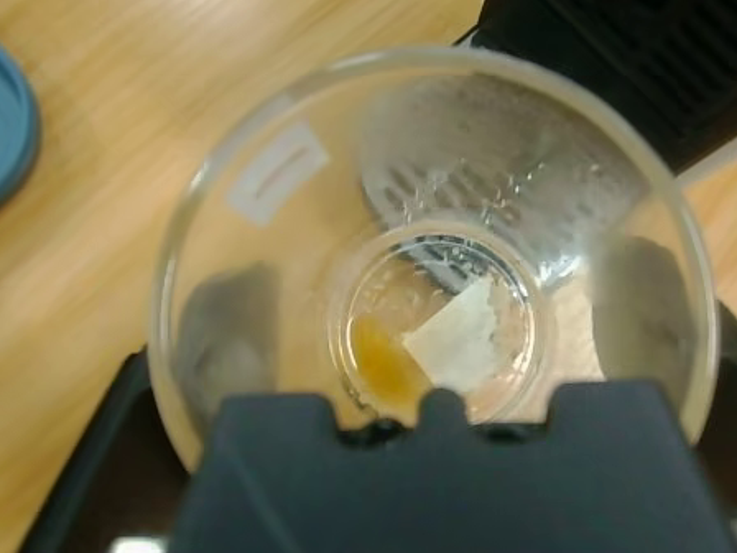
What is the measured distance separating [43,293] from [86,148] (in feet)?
0.173

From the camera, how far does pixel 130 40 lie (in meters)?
0.196

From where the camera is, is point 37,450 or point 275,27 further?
point 275,27

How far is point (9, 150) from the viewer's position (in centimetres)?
18.4

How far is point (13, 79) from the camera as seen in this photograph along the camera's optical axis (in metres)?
0.180

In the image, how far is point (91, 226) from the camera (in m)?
0.182

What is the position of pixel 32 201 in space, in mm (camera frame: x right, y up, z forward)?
(-115, 26, 183)

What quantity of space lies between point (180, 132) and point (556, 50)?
0.134 metres

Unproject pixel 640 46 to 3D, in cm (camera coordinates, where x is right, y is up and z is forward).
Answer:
(7.3, 6.2, 12.6)

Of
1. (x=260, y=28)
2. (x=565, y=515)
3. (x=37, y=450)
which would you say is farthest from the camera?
(x=260, y=28)

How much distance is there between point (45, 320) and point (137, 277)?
32mm

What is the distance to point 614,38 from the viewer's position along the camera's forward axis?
13.1 centimetres

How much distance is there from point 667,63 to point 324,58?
124mm

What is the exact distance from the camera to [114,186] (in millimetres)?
185

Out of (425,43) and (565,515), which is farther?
(425,43)

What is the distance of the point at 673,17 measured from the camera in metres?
0.113

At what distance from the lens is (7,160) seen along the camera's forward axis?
17.5 centimetres

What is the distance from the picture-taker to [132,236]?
181mm

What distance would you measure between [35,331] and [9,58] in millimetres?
93

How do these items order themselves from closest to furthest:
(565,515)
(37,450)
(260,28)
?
(565,515), (37,450), (260,28)

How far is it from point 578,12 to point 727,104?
48mm

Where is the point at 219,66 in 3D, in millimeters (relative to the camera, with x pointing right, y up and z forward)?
(-56, 79, 195)
